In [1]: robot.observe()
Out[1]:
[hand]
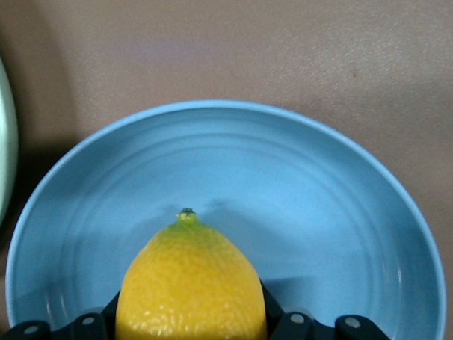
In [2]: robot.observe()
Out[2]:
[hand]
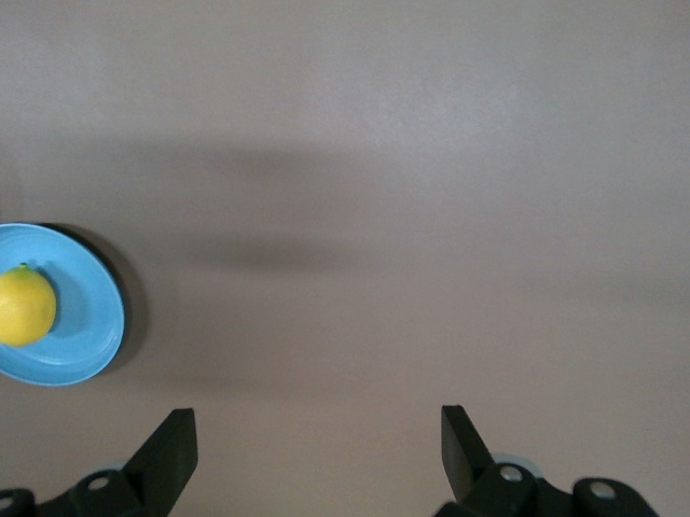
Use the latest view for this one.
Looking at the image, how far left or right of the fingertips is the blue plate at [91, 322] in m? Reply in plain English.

The lateral offset of the blue plate at [91, 322] from the gripper fingertips is 0.290 metres left.

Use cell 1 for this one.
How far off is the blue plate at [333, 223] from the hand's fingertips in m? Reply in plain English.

The blue plate at [333, 223] is located 0.083 metres from the end effector's fingertips.

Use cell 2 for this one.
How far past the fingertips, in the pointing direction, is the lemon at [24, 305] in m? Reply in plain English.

The approach depth from the fingertips to the lemon at [24, 305] is about 0.276 metres.

